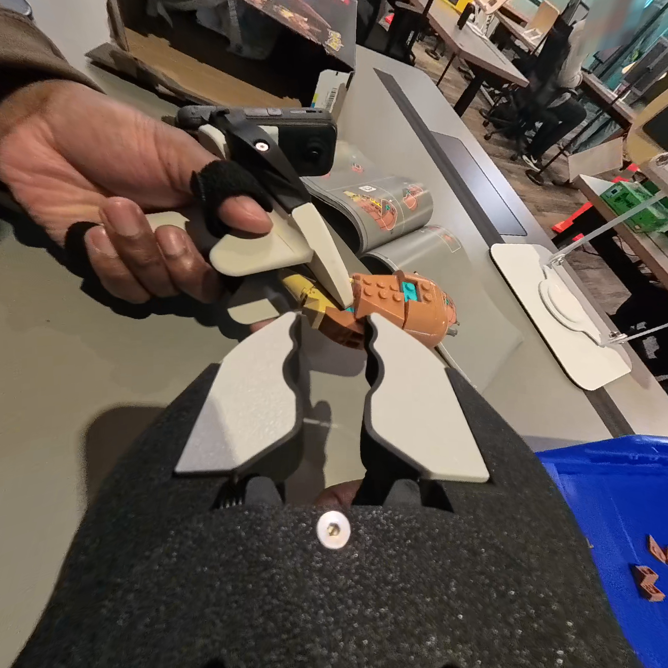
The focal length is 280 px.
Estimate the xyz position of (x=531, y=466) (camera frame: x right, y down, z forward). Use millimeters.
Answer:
(46, 31, 65)

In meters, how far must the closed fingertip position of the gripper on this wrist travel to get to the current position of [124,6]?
0.45

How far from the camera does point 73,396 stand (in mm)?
159

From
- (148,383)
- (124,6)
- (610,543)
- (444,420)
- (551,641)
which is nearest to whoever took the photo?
(551,641)

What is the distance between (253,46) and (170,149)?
1.281 ft

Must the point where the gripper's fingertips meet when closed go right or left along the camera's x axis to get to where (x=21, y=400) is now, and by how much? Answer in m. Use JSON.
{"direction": "left", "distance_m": 0.167}

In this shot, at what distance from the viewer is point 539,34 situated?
3343mm

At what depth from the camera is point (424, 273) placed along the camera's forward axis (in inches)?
11.43

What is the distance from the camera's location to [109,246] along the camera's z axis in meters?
0.14

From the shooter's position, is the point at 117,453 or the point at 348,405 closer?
the point at 117,453

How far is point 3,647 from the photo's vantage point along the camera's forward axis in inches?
4.48

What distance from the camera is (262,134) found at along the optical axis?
0.15m

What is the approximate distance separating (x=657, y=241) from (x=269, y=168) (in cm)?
187.8

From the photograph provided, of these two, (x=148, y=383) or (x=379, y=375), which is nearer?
(x=379, y=375)

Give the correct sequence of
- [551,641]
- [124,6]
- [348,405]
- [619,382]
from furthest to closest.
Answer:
[619,382] → [124,6] → [348,405] → [551,641]

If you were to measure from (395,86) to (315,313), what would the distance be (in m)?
0.66

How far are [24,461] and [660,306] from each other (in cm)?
191.5

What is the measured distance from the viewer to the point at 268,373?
0.09 metres

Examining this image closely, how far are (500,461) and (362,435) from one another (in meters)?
0.03

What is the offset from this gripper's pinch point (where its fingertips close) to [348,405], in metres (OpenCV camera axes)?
(0.012, 0.064, 0.074)

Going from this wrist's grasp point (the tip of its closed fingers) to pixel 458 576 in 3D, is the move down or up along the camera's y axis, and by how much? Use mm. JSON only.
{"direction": "down", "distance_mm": 47}

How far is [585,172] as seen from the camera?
3.10 metres

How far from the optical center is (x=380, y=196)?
306 mm

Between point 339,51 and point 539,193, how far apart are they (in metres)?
3.67

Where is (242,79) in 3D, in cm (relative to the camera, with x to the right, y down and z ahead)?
(-11.9, -33.2, 36.5)

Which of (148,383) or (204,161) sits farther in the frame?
(148,383)

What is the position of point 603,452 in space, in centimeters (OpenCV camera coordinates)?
(17.7, 7.8, 18.4)
